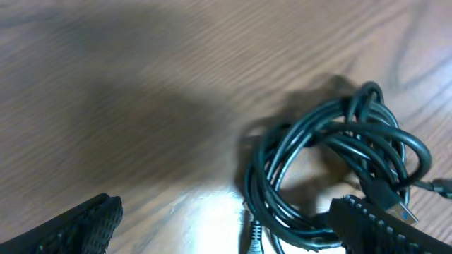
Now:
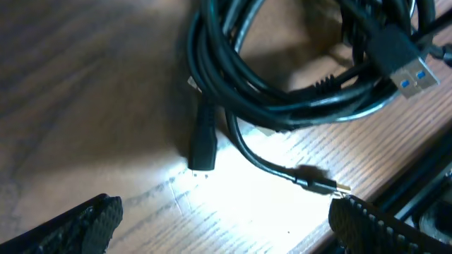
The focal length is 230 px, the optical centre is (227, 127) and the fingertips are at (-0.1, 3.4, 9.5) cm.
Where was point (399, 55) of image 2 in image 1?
[386, 199]
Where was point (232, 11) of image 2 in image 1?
[273, 166]
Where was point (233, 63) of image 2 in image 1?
[275, 200]
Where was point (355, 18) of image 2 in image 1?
[355, 170]
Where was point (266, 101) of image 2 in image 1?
[298, 225]
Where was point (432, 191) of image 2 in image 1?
out of view
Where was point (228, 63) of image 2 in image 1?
[271, 201]
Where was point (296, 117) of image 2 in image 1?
[320, 241]
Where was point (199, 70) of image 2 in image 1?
[252, 201]
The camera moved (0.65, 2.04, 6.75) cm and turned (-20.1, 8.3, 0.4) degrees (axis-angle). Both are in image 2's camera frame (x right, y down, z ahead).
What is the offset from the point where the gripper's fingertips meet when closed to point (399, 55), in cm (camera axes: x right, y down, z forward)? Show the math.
Same point in image 1: (386, 199)
Lens distortion: small
Without the rotation = (386, 199) rotated by (20.1, -8.3, -0.4) degrees = (336, 113)
Shift in x = 336 − 399 = -63 px
Pixels from centre = 336 − 227 = 109 px
Depth = (focal length × move right − pixels from centre × move ahead) ÷ shift = (230 × 0.65 − 109 × 6.75) ÷ (-63) = (149.5 − 735.75) ÷ (-63) = -586.25 ÷ (-63) = 9.3 cm
Right of the camera = (x − centre x) × depth ÷ focal length = (399 − 227) × 9.3 ÷ 230 = 7.0 cm
Down from the camera = (y − centre y) × depth ÷ focal length = (55 − 127) × 9.3 ÷ 230 = -2.9 cm
From the fingertips = (right, down, depth) − fingertips = (7.0, -2.9, 9.3) − (-0.1, 3.4, 9.5) = (7.1, -6.3, -0.2) cm
Is that point where the fingertips would close? no
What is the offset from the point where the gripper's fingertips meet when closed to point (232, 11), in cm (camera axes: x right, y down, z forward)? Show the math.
Same point in image 1: (273, 166)
Lens distortion: small
Without the rotation = (273, 166) rotated by (20.1, -8.3, -0.4) degrees = (239, 84)
Shift in y = 84 − 11 = 73 px
Pixels from centre = 84 − 127 = -43 px
Depth = (focal length × move down − pixels from centre × move ahead) ÷ shift = (230 × 2.04 − (-43) × 6.75) ÷ 73 = (469.2 − (-290.25)) ÷ 73 = 759.45 ÷ 73 = 10.4 cm
Right of the camera = (x − centre x) × depth ÷ focal length = (232 − 227) × 10.4 ÷ 230 = 0.2 cm
Down from the camera = (y − centre y) × depth ÷ focal length = (11 − 127) × 10.4 ÷ 230 = -5.2 cm
From the fingertips = (right, down, depth) − fingertips = (0.2, -5.2, 10.4) − (-0.1, 3.4, 9.5) = (0.3, -8.6, 0.9) cm
Is that point where the fingertips would close? no
